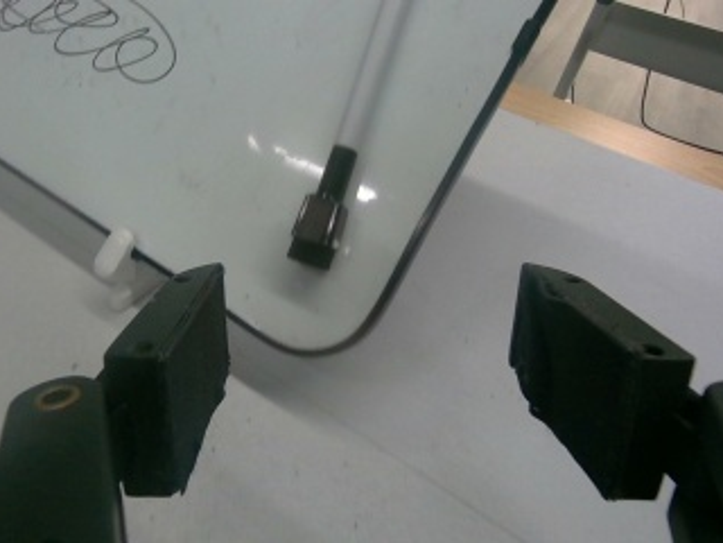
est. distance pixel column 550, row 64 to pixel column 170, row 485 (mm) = 2118
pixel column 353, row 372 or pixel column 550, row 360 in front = pixel column 550, row 360
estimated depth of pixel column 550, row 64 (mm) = 1887
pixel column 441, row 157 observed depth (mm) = 182
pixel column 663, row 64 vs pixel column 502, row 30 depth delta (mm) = 1212
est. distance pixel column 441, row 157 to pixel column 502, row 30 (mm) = 51
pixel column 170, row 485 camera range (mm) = 72
